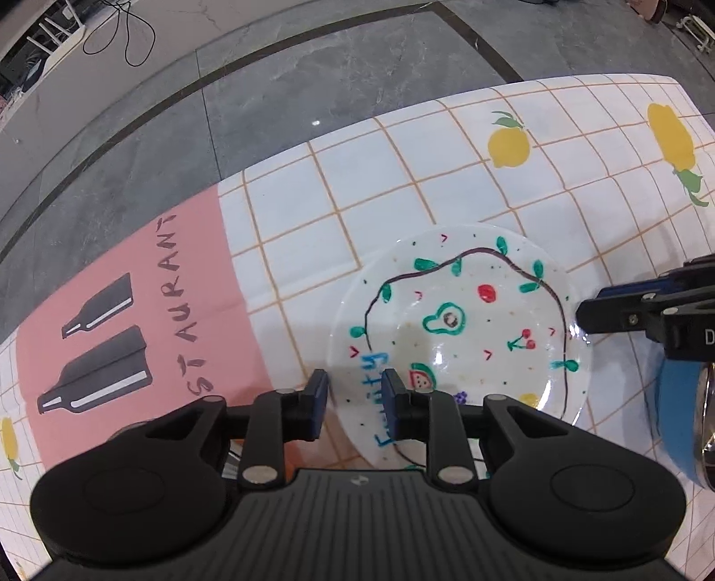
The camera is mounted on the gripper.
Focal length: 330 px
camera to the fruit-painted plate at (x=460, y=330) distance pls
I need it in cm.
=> 17.5 centimeters
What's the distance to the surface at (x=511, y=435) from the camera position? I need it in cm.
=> 7.0 centimeters
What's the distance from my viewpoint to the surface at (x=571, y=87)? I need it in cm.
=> 19.6 centimeters
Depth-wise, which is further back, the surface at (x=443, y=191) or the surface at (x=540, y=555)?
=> the surface at (x=443, y=191)
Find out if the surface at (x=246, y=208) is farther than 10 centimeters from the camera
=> yes
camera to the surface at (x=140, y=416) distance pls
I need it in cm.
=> 18.2 centimeters
